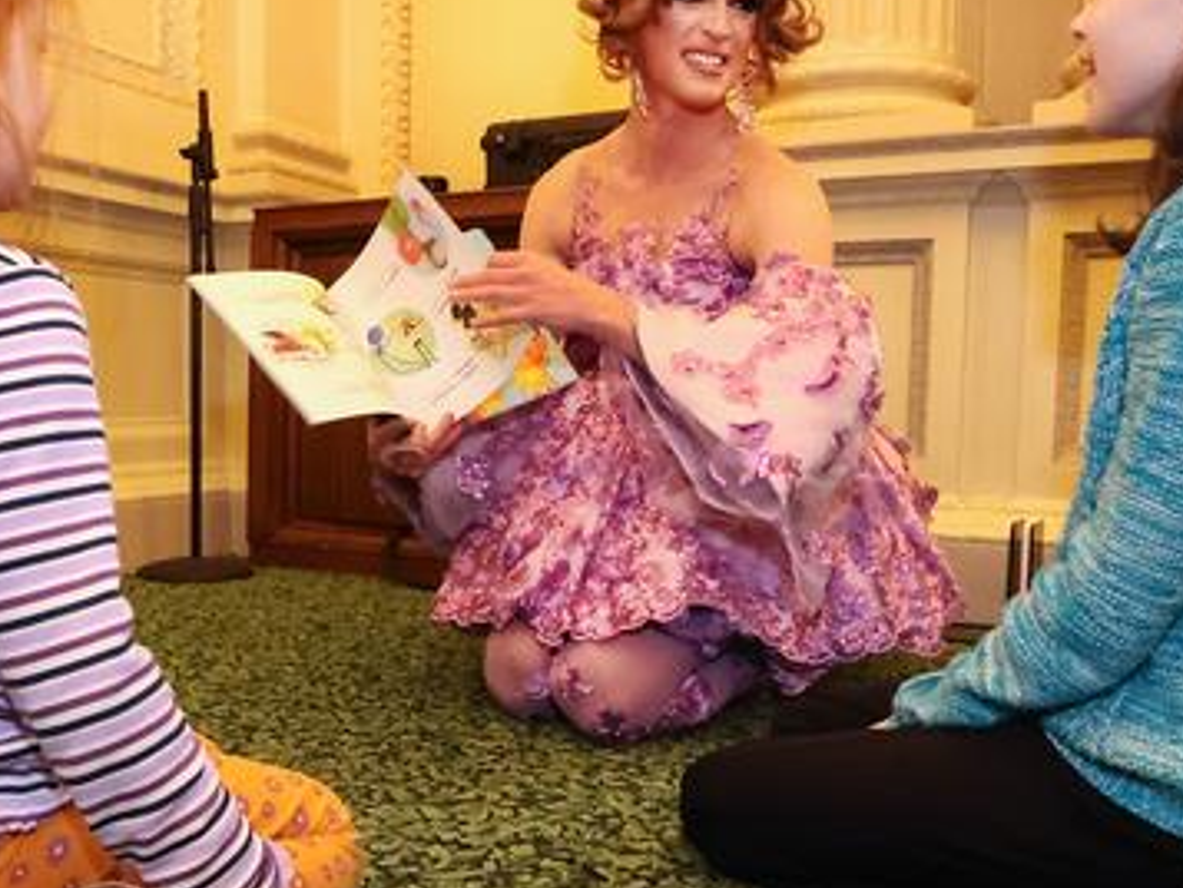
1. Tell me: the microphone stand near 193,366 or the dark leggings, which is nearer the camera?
the dark leggings
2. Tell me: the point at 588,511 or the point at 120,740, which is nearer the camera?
the point at 120,740
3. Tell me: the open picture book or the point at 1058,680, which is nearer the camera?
the point at 1058,680
